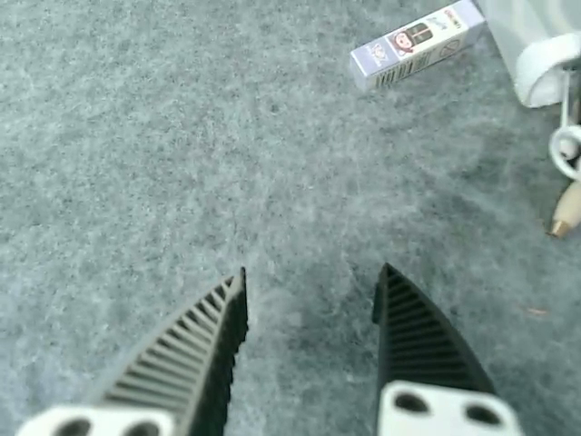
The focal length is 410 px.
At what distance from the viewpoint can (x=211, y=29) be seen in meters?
0.223

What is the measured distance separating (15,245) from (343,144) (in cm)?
16.8

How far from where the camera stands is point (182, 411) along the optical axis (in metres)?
0.081

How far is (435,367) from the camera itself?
0.085 meters

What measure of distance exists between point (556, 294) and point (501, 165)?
0.189ft

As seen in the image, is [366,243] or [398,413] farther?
[366,243]

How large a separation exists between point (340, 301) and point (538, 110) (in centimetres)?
12.4

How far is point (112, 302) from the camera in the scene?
189 mm

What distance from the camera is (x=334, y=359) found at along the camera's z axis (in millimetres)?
167

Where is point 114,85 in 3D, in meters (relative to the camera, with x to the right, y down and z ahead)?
(-0.095, -0.073, 0.223)

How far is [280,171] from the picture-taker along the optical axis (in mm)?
194

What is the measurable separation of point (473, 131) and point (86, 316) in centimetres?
19.6

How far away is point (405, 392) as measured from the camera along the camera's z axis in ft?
0.249

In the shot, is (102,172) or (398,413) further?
(102,172)

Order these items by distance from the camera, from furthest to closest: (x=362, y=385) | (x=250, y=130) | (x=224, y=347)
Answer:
(x=250, y=130) → (x=362, y=385) → (x=224, y=347)

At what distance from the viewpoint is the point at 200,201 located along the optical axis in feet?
0.643

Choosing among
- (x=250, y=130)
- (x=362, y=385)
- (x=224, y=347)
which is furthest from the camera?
(x=250, y=130)

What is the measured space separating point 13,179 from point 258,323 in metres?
0.148

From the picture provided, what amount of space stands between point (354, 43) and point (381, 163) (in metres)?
0.067

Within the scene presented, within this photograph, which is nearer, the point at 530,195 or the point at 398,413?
the point at 398,413

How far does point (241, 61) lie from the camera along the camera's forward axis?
21.5cm

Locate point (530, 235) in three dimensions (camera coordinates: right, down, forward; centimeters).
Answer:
(10.0, 0.6, 17.0)

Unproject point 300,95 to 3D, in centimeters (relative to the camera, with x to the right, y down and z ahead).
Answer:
(0.5, -6.3, 20.4)
